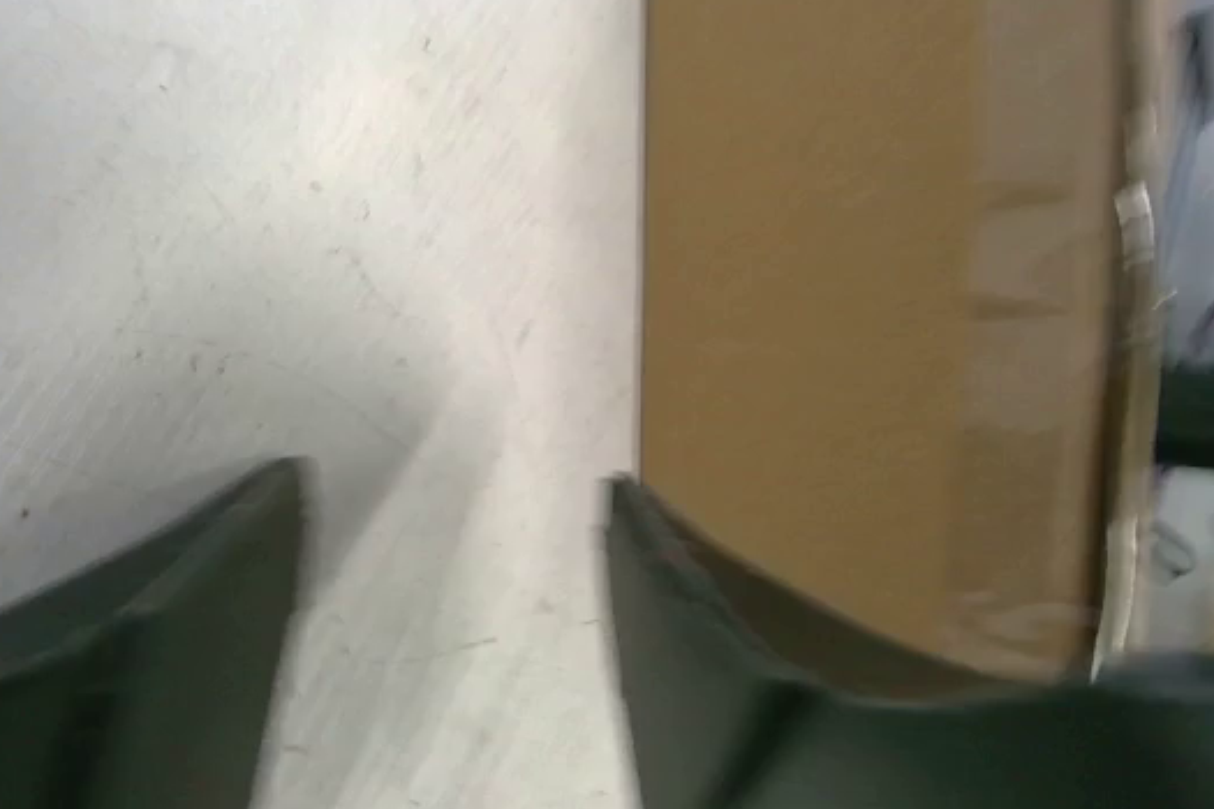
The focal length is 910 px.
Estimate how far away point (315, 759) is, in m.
0.161
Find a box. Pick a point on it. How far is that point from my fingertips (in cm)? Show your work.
Where the fingertips would meet: at (447, 489), depth ≈ 14.9 cm
Box: at (886, 156), depth ≈ 16.9 cm
Forward = object depth − fingertip depth = 16.9 − 14.9 = 2.0 cm
Right of the fingertips ≈ 8.1 cm
Down from the fingertips ≈ -6.0 cm
Straight-line distance = √(forward² + right² + down²) = √(2.0² + 8.1² + (-6.0)²) = 10.3 cm
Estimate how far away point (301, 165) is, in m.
0.153
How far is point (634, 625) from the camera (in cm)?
11.5
